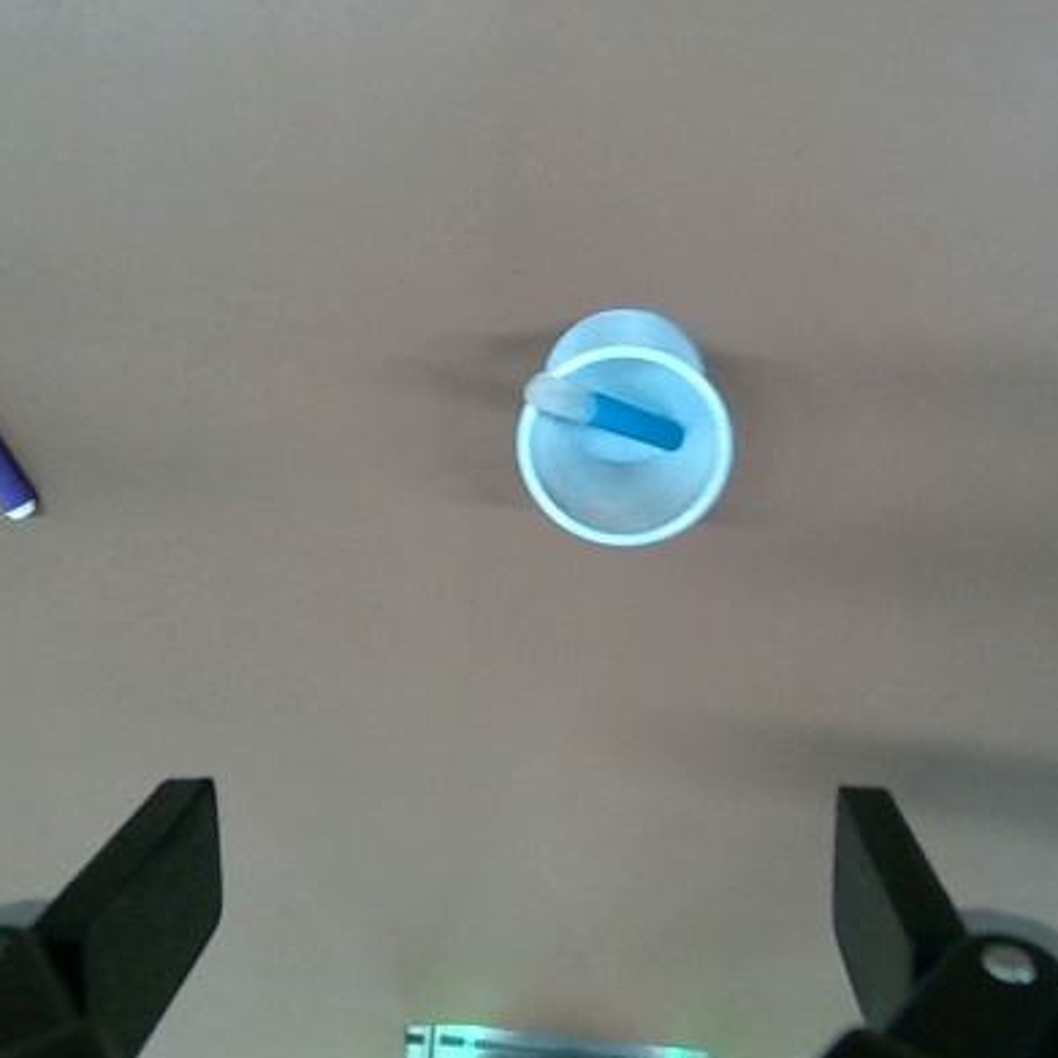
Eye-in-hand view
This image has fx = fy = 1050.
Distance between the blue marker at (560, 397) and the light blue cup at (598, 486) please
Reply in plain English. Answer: The actual distance between the blue marker at (560, 397) and the light blue cup at (598, 486) is close to 81 millimeters.
